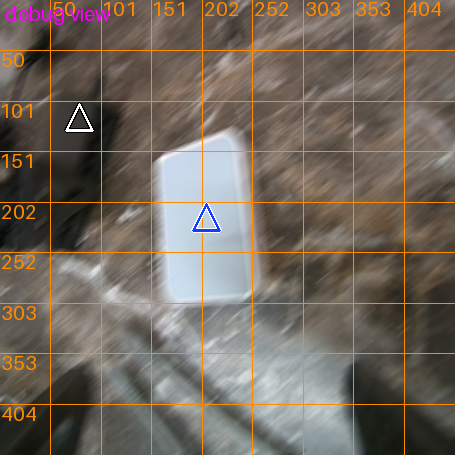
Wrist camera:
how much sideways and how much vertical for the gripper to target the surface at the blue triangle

left: 0.8 centimeters and up: 1.5 centimeters

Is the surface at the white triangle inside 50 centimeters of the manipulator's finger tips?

yep

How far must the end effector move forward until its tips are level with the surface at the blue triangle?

9.7 centimeters

